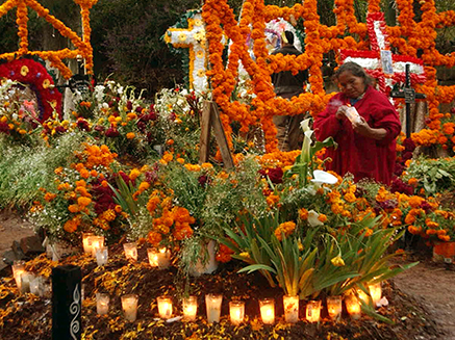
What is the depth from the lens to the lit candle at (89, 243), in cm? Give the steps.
Edge pixels: (88, 233), (86, 253)
Actual size across the line of sight: about 14.8 cm
Size in the image = sqrt((88 - 86)^2 + (253 - 233)^2) = 20 px
Focal length: about 530 px
Depth = focal length * actual size / size in the image = 530 * 14.8 / 20 = 392.2 cm
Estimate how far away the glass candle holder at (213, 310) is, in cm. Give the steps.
Edge pixels: (212, 293), (212, 323)
Actual size across the line of sight: about 15.6 cm
Size in the image = 323 - 293 = 30 px
Depth = focal length * actual size / size in the image = 530 * 15.6 / 30 = 275.6 cm
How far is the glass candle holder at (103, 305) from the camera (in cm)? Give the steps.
Edge pixels: (102, 293), (102, 315)
Actual size across the line of sight: about 12.5 cm
Size in the image = 315 - 293 = 22 px
Depth = focal length * actual size / size in the image = 530 * 12.5 / 22 = 301.1 cm
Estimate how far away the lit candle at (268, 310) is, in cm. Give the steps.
Edge pixels: (266, 299), (267, 324)
Actual size across the line of sight: about 13.0 cm
Size in the image = sqrt((267 - 266)^2 + (324 - 299)^2) = 25 px
Depth = focal length * actual size / size in the image = 530 * 13.0 / 25 = 275.6 cm
